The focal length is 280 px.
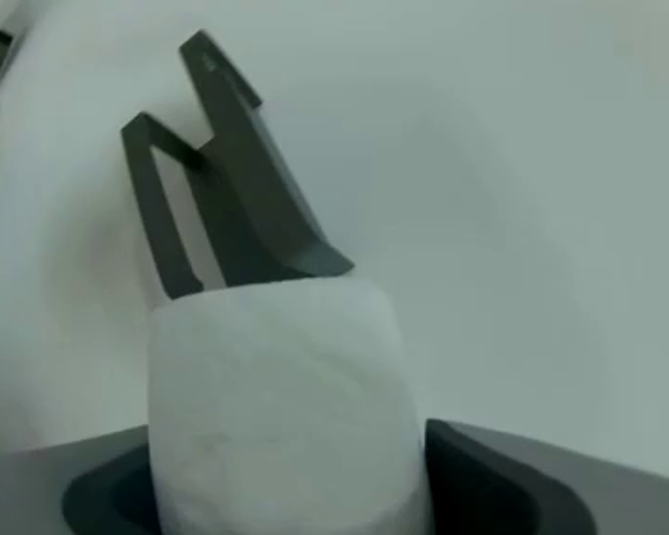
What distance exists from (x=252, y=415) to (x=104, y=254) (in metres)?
0.30

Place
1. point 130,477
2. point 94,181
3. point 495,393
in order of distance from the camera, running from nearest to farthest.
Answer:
point 130,477
point 495,393
point 94,181

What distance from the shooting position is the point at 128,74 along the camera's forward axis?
0.29 m

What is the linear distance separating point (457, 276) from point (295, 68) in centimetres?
23.2

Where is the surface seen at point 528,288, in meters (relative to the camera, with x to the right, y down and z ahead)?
(0.140, 0.014, 0.184)

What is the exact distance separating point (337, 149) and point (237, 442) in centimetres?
21.1

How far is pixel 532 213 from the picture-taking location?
0.19 meters

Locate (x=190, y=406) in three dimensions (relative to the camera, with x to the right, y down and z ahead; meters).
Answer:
(-0.041, 0.040, 0.069)

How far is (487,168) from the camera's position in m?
0.20

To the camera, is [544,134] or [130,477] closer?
[130,477]

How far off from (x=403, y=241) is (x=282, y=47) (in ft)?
0.74

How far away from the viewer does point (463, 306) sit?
18.7 centimetres

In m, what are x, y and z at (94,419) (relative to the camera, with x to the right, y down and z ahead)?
(-0.256, 0.163, 0.221)

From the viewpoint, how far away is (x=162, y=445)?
0.221ft

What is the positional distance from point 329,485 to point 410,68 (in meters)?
0.29

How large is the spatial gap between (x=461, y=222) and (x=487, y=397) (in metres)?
0.12

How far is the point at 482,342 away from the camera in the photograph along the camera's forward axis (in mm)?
182

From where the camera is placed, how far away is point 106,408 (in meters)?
0.22

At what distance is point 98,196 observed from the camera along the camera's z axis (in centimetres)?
26.6

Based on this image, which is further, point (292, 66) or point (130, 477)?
point (292, 66)

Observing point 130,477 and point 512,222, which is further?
point 512,222

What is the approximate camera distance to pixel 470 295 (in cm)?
18.7

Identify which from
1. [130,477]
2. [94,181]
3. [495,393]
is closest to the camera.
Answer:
[130,477]
